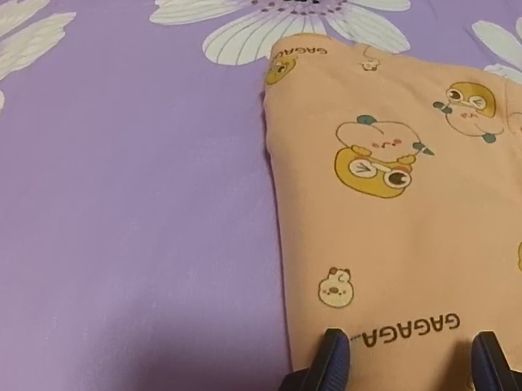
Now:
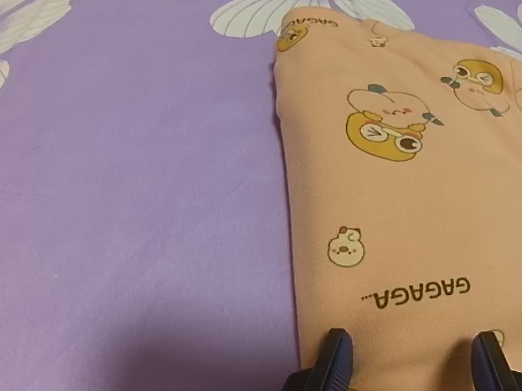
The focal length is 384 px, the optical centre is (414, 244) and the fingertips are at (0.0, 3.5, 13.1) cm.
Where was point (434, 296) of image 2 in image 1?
[422, 333]
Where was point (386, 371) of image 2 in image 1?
out of view
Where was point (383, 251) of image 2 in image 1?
[372, 291]
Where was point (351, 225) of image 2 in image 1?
[341, 266]
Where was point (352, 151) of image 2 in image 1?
[341, 189]
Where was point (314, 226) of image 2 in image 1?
[304, 268]
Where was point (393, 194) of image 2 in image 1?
[381, 235]
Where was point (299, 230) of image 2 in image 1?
[291, 271]
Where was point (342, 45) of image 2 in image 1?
[330, 75]
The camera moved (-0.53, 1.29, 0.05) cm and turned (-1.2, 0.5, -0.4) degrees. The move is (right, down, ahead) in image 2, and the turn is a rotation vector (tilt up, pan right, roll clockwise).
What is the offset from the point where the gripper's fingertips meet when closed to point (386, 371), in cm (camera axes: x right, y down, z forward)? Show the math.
In image 1: out of view, so can't triangulate
Estimated depth ~ 11.8 cm
Right of the camera ~ -0.9 cm
Down from the camera ~ 4.1 cm
Offset = (right, down, depth) - fingertips = (-0.9, 4.1, 11.8) - (0.0, 3.5, 13.1) = (-0.9, 0.6, -1.3) cm
Is that point where the fingertips would close? yes
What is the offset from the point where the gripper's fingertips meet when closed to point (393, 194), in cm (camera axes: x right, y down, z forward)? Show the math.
In image 1: (381, 235)
Lens distortion: small
With the camera's turn undone = (381, 235) rotated by (1.2, -0.5, 0.4) degrees = (378, 227)
Parallax in y = 227 - 194 = 33 px
Pixels from centre = 227 - 244 = -17 px
Depth = (focal length * move down - pixels from centre * move ahead) / parallax = (384 * 1.29 - (-17) * 0.05) / 33 = (495.36 - (-0.85)) / 33 = 496.21 / 33 = 15.0 cm
Right of the camera = (x - centre x) * depth / focal length = (393 - 414) * 15.0 / 384 = -0.8 cm
Down from the camera = (y - centre y) * depth / focal length = (194 - 244) * 15.0 / 384 = -2.0 cm
Offset = (right, down, depth) - fingertips = (-0.8, -2.0, 15.0) - (0.0, 3.5, 13.1) = (-0.8, -5.5, 1.9) cm
Is that point where the fingertips would close? no
